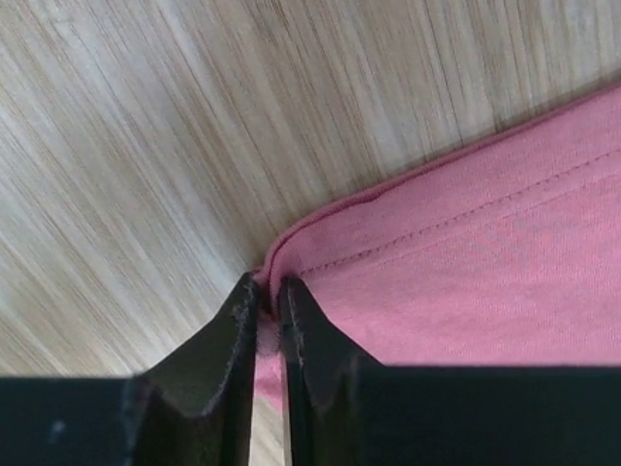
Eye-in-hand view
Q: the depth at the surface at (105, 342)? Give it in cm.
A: It's 16.2cm away.
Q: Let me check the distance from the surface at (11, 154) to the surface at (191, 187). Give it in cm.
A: That's roughly 4.3cm.
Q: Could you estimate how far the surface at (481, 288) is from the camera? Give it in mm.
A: I'd say 155mm.
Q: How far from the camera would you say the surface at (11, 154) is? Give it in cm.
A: 12.6cm from the camera.
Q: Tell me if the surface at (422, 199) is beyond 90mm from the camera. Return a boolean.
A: True
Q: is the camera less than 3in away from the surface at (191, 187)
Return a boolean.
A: False
